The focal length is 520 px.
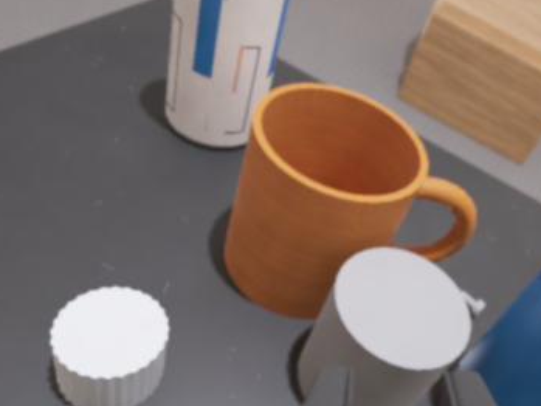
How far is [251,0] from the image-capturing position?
245mm

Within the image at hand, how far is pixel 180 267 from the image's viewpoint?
0.24 m

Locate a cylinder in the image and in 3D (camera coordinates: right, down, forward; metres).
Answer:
(388,333), at (0.040, 0.045, 0.170)

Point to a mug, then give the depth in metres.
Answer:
(315, 222), 0.192 metres

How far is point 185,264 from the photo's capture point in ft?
0.81

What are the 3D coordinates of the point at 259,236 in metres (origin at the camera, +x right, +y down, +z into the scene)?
(-0.003, 0.014, 0.213)

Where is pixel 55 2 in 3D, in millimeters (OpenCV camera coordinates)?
(-542, -520, 1543)

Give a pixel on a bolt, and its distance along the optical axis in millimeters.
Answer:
[472,304], 251 millimeters

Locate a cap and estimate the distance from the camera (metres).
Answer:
(109, 349), 0.182 metres

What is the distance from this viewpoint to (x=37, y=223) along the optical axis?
247 millimetres

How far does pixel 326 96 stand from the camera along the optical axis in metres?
0.23

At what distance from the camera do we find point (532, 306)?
165 mm

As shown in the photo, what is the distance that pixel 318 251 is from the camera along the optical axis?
20.2cm

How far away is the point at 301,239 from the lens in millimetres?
200
